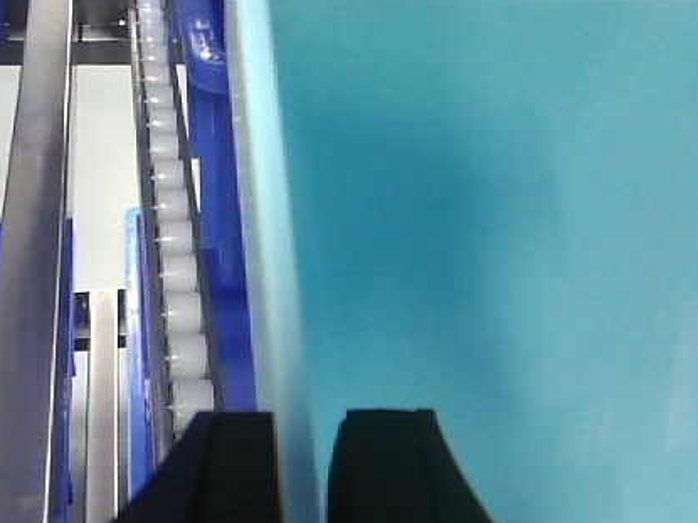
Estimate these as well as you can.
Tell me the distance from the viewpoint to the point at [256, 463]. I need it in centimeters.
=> Looking through the camera, the point at [256, 463] is about 9.7 centimeters away.
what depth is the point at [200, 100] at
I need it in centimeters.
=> The z-distance from the camera to the point at [200, 100] is 46.6 centimeters.
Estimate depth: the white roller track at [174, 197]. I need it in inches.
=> The camera is separated from the white roller track at [174, 197] by 23.3 inches.
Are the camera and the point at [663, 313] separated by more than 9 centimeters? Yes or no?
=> yes
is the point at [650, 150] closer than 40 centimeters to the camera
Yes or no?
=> yes
